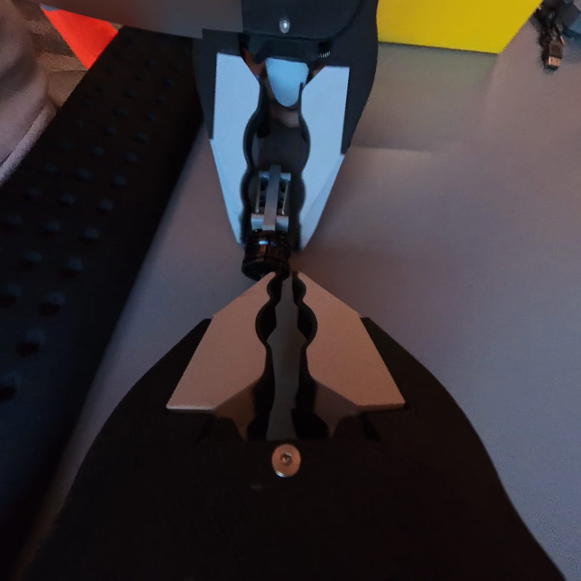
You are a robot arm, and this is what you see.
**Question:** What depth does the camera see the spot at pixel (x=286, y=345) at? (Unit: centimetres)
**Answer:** 15.4 cm

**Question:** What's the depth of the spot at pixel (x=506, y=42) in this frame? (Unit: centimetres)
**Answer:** 26.5 cm

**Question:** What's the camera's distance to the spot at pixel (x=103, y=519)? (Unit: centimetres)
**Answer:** 4.3 cm

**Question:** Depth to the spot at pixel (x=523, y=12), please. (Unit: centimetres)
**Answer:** 24.2 cm

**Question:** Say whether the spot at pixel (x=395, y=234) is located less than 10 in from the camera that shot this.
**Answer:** Yes

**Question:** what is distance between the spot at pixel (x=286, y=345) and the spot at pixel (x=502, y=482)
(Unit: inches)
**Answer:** 5.5 in

